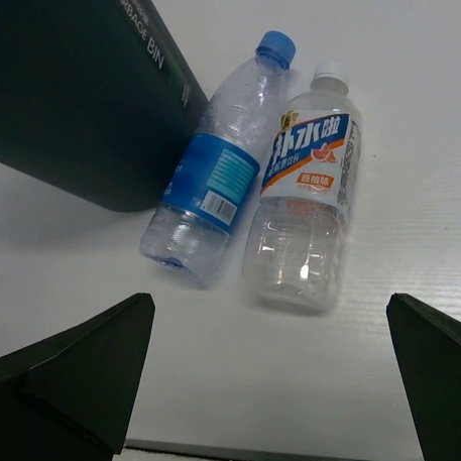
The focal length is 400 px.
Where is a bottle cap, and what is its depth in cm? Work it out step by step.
Location: (274, 44)
Edge pixels: (262, 39), (293, 56)
Apparent size = √((293 − 262)² + (56 − 39)²) = 35 px
Actual size ≈ 3.0 cm
Depth = focal length × actual size / apparent size = 400 × 3.0 / 35 = 34.3 cm
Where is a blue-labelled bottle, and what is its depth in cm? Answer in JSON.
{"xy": [192, 226], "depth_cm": 30.6}
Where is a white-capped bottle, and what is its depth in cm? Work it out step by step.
Location: (295, 242)
Edge pixels: (264, 177), (352, 192)
Apparent size = √((352 − 264)² + (192 − 177)²) = 89 px
Actual size ≈ 6.6 cm
Depth = focal length × actual size / apparent size = 400 × 6.6 / 89 = 29.7 cm
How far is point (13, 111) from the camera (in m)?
0.220
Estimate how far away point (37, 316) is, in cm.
38.4
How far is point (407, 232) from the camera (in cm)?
31.5
